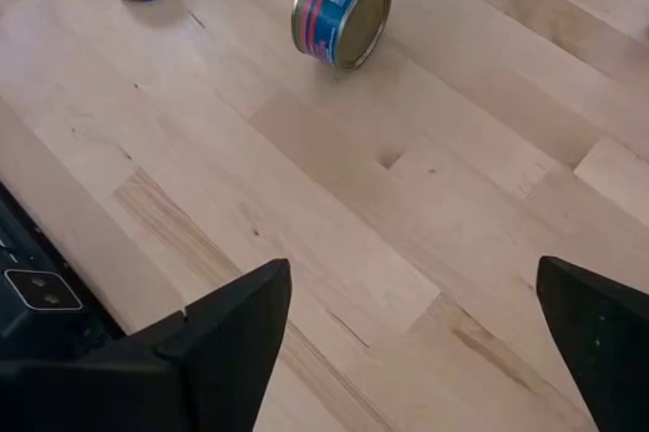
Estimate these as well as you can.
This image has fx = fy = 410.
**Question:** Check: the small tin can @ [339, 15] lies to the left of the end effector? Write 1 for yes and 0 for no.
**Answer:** 1

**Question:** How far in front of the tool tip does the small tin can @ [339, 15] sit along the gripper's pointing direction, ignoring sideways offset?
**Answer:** 24.3 centimetres

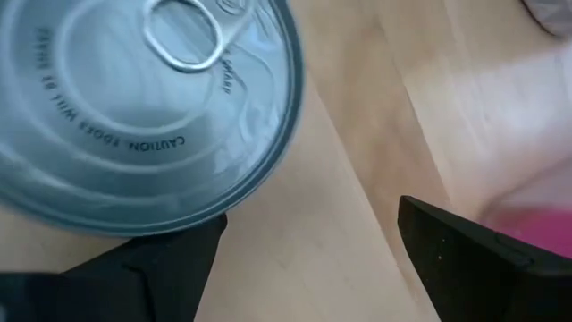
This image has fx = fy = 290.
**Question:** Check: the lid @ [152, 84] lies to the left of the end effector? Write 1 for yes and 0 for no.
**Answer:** 1

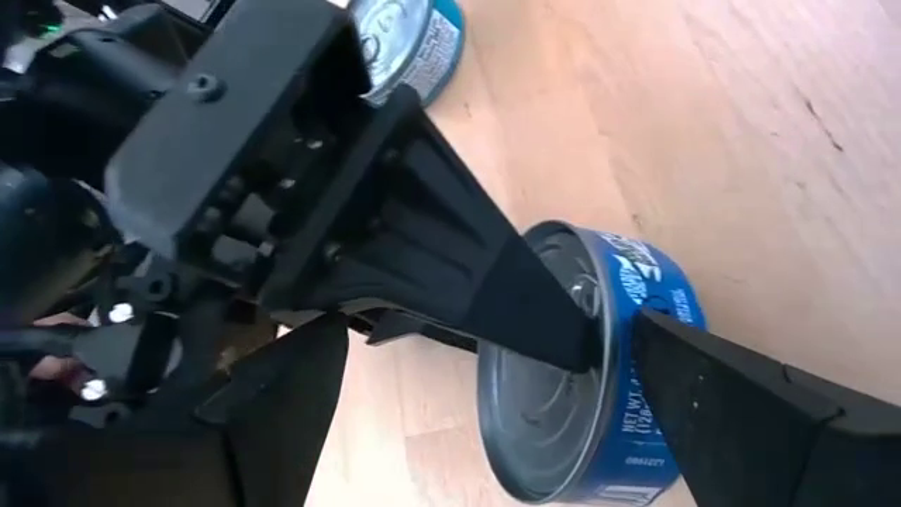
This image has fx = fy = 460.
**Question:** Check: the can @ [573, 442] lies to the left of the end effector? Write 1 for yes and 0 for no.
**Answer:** 0

